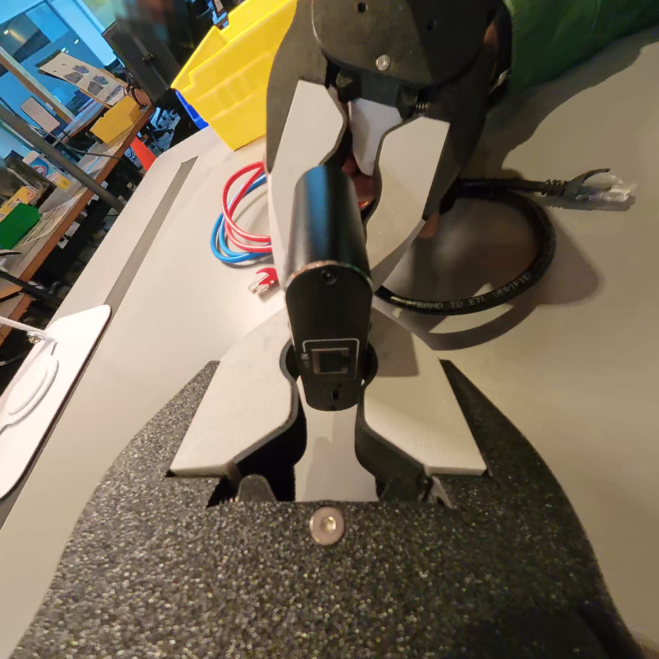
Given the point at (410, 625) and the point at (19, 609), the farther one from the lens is the point at (19, 609).
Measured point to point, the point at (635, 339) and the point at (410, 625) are 15.4 cm apart.
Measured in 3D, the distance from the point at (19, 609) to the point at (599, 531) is 35.2 cm.
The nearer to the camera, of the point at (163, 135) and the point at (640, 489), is the point at (640, 489).
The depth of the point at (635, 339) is 12.5 cm.
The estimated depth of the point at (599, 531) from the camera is 10.2 cm.
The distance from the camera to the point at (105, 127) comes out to 187.3 cm.
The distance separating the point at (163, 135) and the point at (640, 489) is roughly 634.3 cm.
